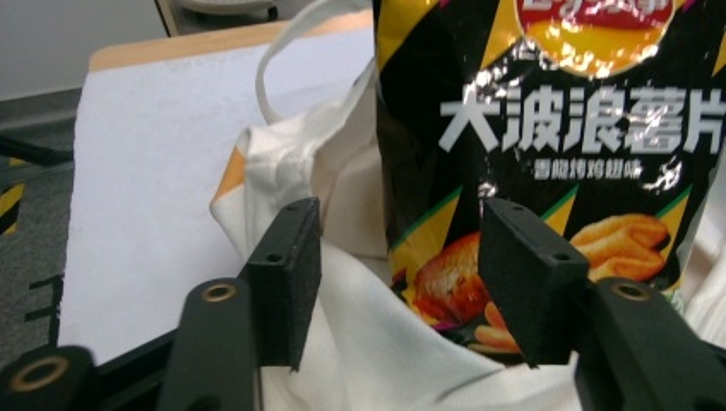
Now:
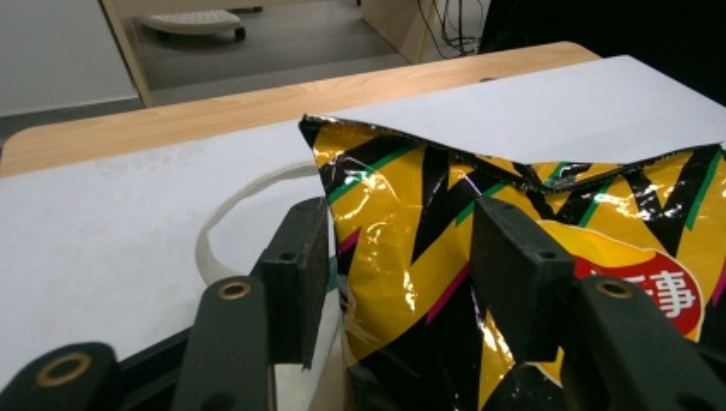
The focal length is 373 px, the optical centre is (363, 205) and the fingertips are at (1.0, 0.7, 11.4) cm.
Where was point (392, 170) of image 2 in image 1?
out of view
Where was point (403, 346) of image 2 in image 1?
[419, 36]
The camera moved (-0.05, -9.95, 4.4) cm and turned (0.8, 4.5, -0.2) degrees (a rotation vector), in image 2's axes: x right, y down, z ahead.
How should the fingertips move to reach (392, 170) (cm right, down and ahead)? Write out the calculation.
Match in image 1: out of view, so can't triangulate
Depth by eye: about 12.2 cm
Right of the camera = (x - centre x) * depth / focal length = (392 - 363) * 12.2 / 373 = 0.9 cm
Down from the camera = (y - centre y) * depth / focal length = (170 - 205) * 12.2 / 373 = -1.1 cm
Offset = (right, down, depth) - fingertips = (0.9, -1.1, 12.2) - (1.0, 0.7, 11.4) = (-0.1, -1.8, 0.8) cm
Is that point where the fingertips would close? maybe
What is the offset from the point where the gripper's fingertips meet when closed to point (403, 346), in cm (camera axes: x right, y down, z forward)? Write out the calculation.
Match in image 1: (419, 36)
Lens distortion: small
Without the rotation = (419, 36) rotated by (-0.8, -4.5, 0.2) degrees = (390, 44)
Disparity in y = 44 - 346 = -302 px
Pixels from centre = 44 - 205 = -161 px
Depth = (focal length * move down - pixels from centre * move ahead) / disparity = (373 * (-9.95) - (-161) * 4.4) / (-302) = (-3711.35 - (-708.4)) / (-302) = -3002.95 / (-302) = 9.9 cm
Right of the camera = (x - centre x) * depth / focal length = (403 - 363) * 9.9 / 373 = 1.1 cm
Down from the camera = (y - centre y) * depth / focal length = (346 - 205) * 9.9 / 373 = 3.7 cm
Offset = (right, down, depth) - fingertips = (1.1, 3.7, 9.9) - (1.0, 0.7, 11.4) = (0.1, 3.0, -1.5) cm
Is that point where the fingertips would close? no
